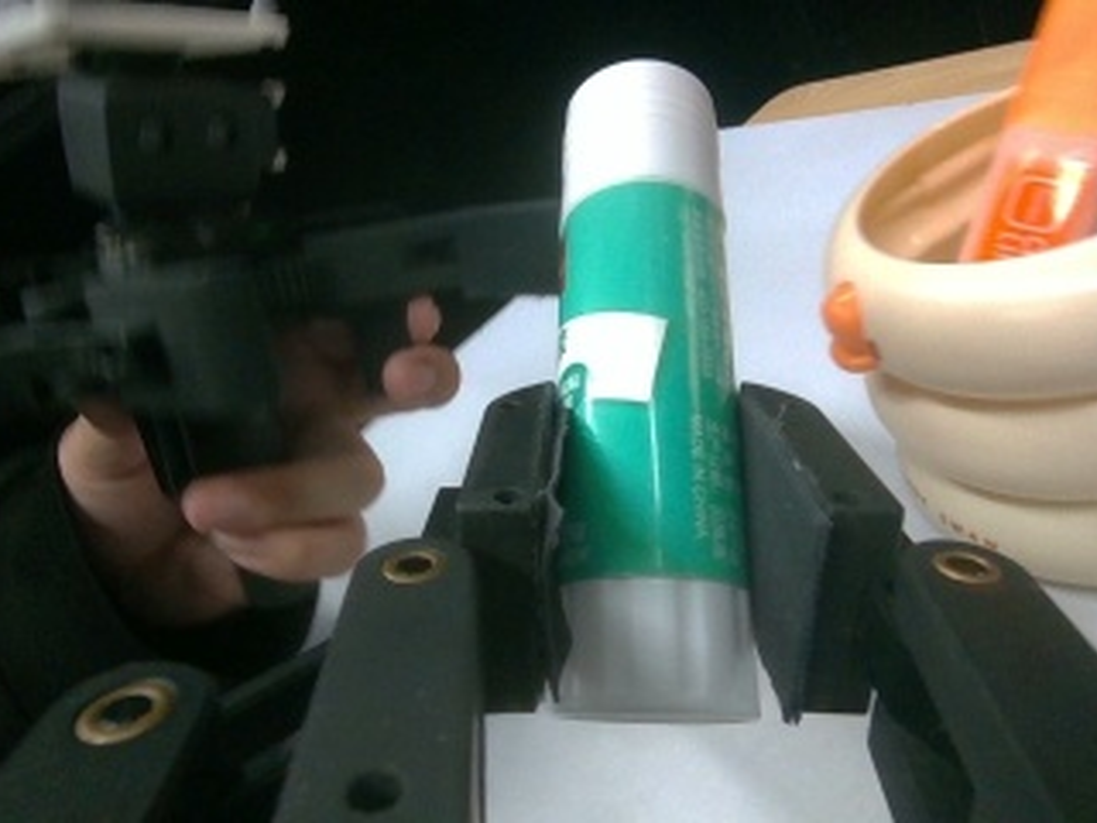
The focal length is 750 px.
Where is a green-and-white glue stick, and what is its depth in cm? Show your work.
Position in the image: (649, 372)
Edges: (562, 394), (730, 389)
Size in the image = √((730 − 562)² + (394 − 389)²) = 168 px
True size ≈ 2.0 cm
Distance from the camera = focal length × true size / size in the image = 750 × 2.0 / 168 = 8.9 cm
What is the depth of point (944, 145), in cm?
20.3
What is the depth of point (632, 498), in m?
0.080
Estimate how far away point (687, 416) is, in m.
0.083
